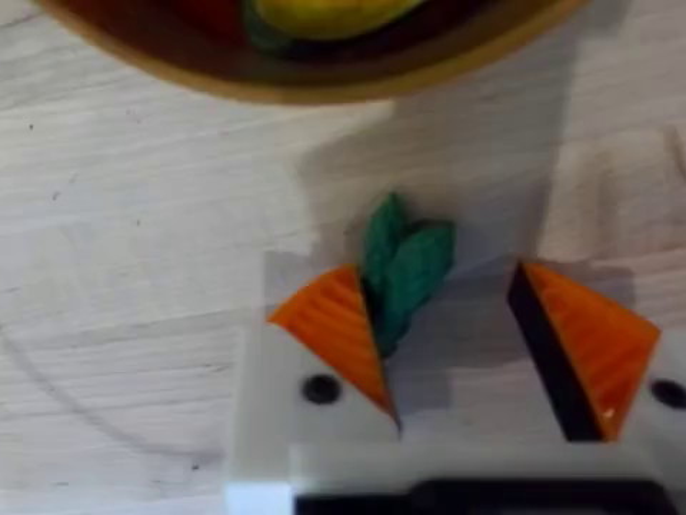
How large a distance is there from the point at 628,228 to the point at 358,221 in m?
0.099

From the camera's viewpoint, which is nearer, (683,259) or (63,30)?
(63,30)

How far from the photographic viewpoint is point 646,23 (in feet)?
0.571

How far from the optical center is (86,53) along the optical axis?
7.06 inches

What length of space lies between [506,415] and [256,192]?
0.140 meters

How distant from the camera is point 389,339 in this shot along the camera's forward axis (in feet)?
0.633

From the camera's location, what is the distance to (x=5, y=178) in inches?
7.63

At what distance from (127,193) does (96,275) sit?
38mm

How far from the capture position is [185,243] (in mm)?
201

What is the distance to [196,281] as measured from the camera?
207 mm

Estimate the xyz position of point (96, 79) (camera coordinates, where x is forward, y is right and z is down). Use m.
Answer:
(0.182, -0.088, -0.063)

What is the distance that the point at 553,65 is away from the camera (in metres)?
0.179

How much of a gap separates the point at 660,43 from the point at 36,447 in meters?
0.299

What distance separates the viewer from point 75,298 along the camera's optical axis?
0.210 m

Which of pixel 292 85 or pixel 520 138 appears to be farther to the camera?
pixel 520 138

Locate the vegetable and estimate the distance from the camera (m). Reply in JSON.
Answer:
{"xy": [399, 272], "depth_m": 0.187}

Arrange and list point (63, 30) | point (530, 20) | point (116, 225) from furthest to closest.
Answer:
1. point (116, 225)
2. point (63, 30)
3. point (530, 20)

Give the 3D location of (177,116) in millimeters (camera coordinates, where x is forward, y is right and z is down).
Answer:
(186, -60, -51)
